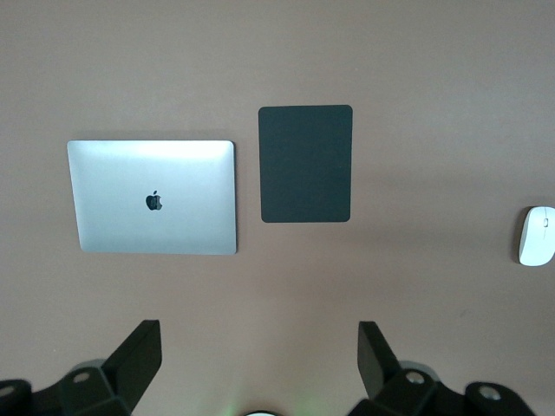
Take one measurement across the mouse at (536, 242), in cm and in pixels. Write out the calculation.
Physical size ≈ 11.3 cm
Endpoints: (536, 206), (536, 266)
Apparent size = 266 - 206 = 60 px
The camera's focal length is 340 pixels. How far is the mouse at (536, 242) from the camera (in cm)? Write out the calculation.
Distance = focal length × physical size / apparent size = 340 × 11.3 / 60 = 64.0 cm
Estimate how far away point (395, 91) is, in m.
0.57
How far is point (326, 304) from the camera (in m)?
0.66
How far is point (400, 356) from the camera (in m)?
0.68
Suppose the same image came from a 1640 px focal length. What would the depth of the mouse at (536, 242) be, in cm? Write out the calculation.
Distance = focal length × physical size / apparent size = 1640 × 11.3 / 60 = 308.9 cm
